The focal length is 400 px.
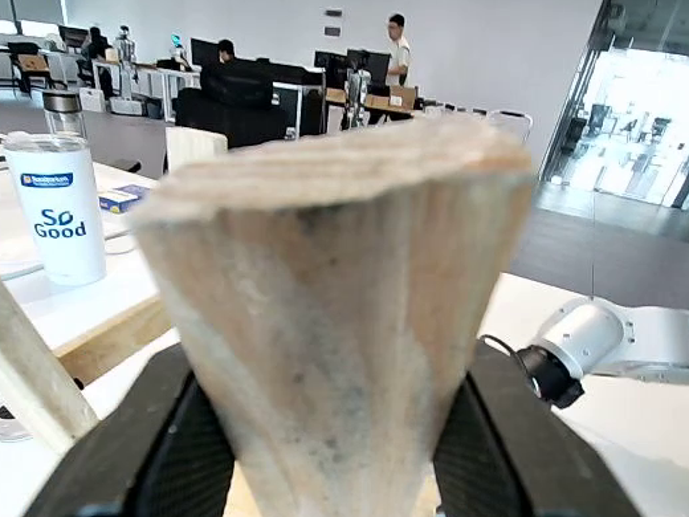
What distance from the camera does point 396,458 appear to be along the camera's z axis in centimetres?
7.1

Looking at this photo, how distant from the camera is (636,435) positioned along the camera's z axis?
0.393 meters

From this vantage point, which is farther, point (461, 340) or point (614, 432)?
point (614, 432)

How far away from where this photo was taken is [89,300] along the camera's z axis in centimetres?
47.8

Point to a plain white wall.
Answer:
(240, 9)

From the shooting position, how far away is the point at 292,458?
0.068m

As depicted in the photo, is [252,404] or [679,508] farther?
[679,508]

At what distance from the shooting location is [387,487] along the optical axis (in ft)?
0.246

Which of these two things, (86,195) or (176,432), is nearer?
(176,432)

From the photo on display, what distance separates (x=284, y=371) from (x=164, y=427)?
0.019m

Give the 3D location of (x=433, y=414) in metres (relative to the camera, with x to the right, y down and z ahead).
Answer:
(0.016, 0.028, 0.070)

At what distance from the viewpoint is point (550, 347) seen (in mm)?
328

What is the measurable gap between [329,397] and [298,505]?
33 mm

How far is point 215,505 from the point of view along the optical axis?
0.067m

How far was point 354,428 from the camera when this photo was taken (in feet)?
0.210

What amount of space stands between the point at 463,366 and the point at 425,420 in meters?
0.012

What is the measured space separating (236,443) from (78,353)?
24.4 centimetres

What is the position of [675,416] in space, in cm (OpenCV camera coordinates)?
(35.3, 16.9, 42.5)
